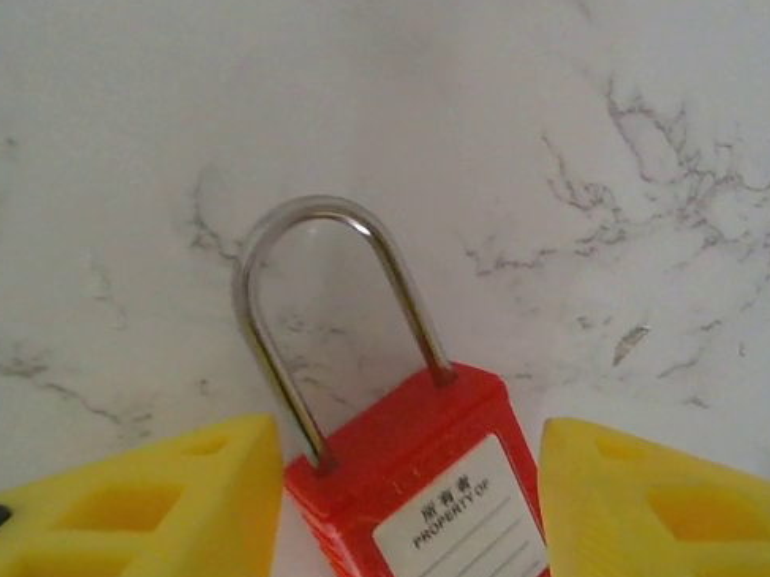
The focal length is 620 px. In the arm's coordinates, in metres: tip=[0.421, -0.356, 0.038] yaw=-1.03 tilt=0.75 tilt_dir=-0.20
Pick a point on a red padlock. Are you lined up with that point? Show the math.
Red padlock: at (432, 528)
Going straight down, the gripper lands at: (394, 440)
Offset right in the picture ≈ 0.007 m
Offset up in the picture ≈ -0.014 m
Picture right, in the arm's axes = (cos(yaw), sin(yaw)) = (cos(-1.03), sin(-1.03)) = (0.515, -0.857)
Picture up, in the arm's axes = (-sin(yaw), cos(yaw)) = (0.857, 0.515)
Move = offset right × picture right + offset up × picture up = 0.007 × (0.515, -0.857) + (-0.014) × (0.857, 0.515) = (-0.008, -0.013) m
Target = tip + move = (0.421, -0.356) + (-0.008, -0.013) = (0.413, -0.369) m
Distance to move = √((-0.008)² + (-0.013)²) = 0.015 m
Lined up (within 0.02 m)? 0.015 < 0.02, so yes
